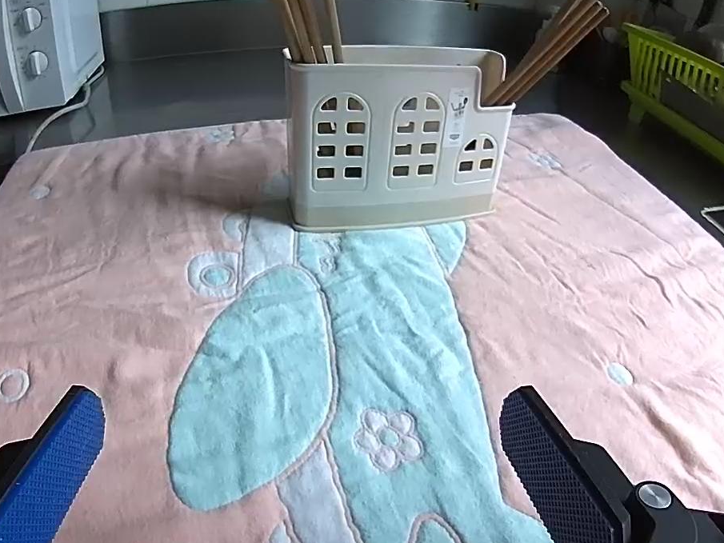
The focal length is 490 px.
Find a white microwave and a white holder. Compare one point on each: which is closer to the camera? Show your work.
White microwave: pixel (11, 42), depth ≈ 63.5 cm
White holder: pixel (394, 140), depth ≈ 37.7 cm
Depths: 37.7 < 63.5
Answer: white holder
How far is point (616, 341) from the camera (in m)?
0.304
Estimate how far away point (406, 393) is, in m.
0.279
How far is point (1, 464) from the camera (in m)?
0.074
